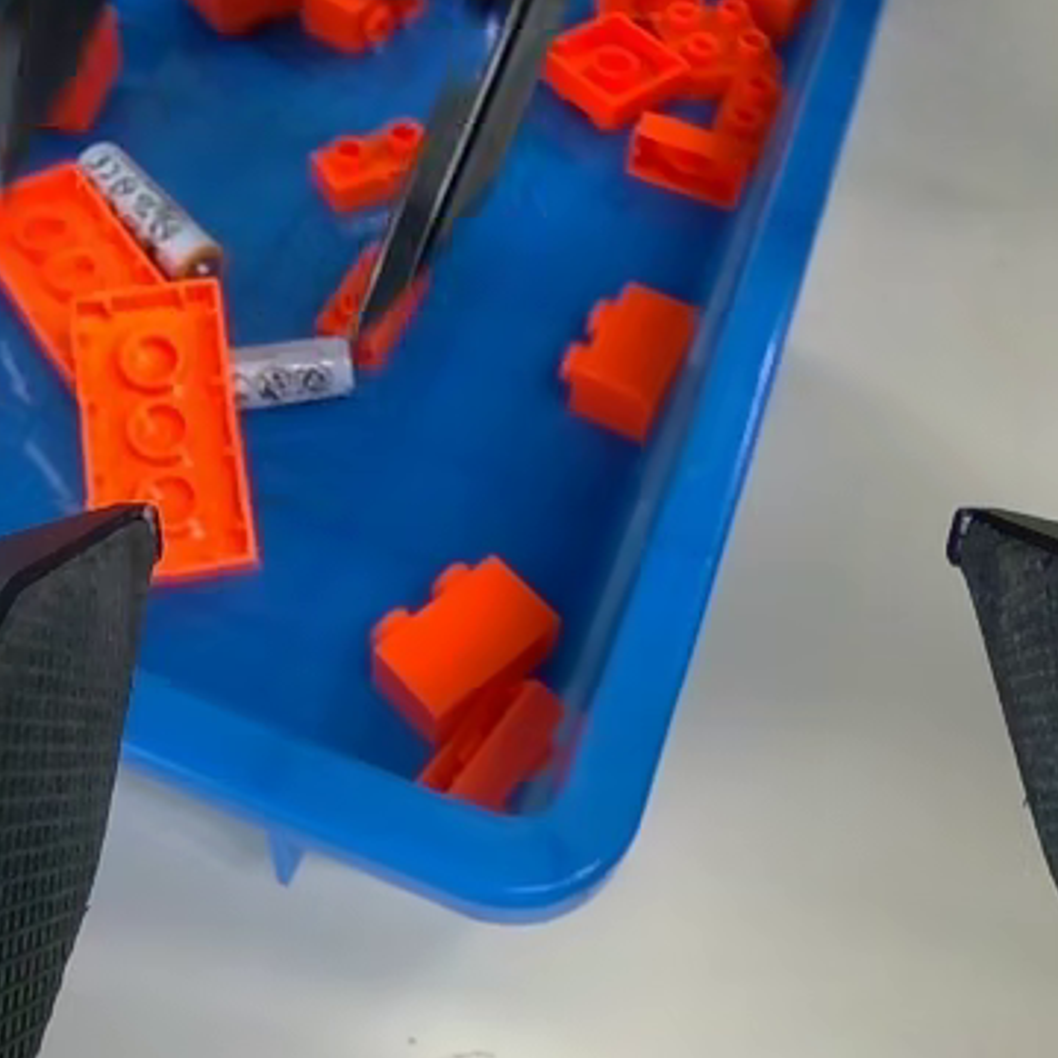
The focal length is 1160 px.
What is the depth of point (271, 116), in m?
0.299
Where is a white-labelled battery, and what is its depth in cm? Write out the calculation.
Location: (292, 371)
Opposite edges: (233, 380), (349, 365)
Span in the image = √((349 − 233)² + (380 − 365)²) = 117 px
True span ≈ 2.4 cm
Distance from the camera = focal length × true span ÷ span in the image = 1160 × 2.4 ÷ 117 = 23.8 cm
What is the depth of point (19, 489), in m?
0.230
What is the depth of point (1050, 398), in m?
0.274
